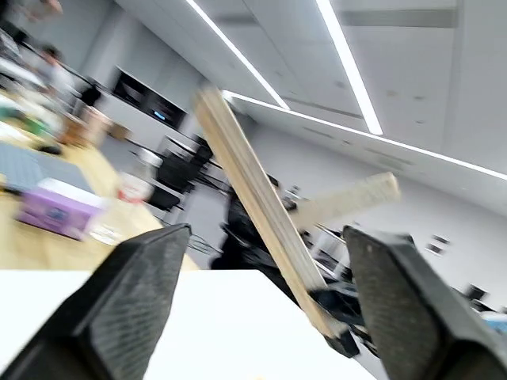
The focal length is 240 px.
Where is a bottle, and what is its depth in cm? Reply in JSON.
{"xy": [109, 229], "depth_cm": 53.5}
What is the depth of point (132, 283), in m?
0.055
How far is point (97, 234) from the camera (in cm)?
53.0
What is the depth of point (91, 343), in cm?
4.3
